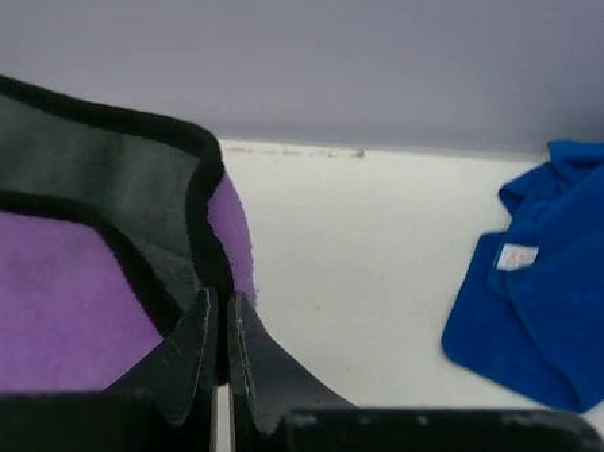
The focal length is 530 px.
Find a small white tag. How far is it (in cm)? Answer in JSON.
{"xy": [516, 258], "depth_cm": 54.7}
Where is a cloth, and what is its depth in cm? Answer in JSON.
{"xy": [551, 327], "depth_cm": 50.9}
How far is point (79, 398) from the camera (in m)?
0.034
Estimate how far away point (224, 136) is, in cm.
73.4
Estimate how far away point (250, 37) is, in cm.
56.3
